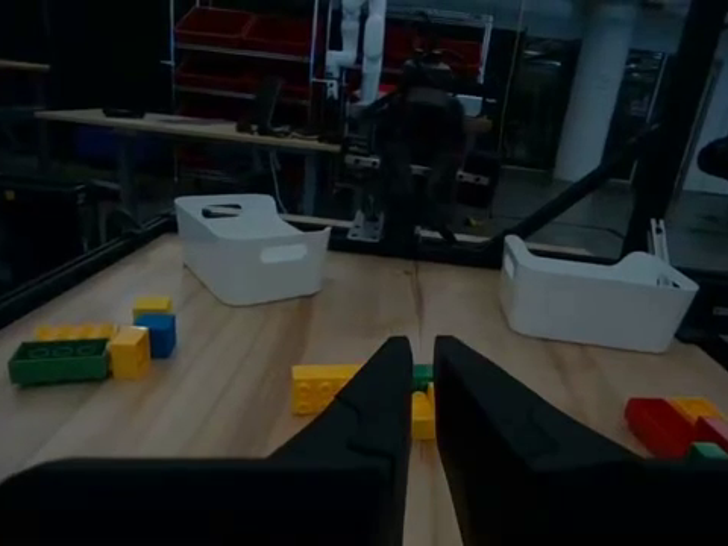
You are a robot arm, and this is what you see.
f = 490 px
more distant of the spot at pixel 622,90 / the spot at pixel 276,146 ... spot at pixel 622,90
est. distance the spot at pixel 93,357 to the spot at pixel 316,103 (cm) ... 305
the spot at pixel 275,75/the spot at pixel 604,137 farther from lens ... spot at pixel 604,137
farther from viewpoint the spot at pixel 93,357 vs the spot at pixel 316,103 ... spot at pixel 316,103
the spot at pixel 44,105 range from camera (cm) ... 318
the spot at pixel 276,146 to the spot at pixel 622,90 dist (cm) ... 348
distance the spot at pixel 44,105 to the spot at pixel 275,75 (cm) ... 147
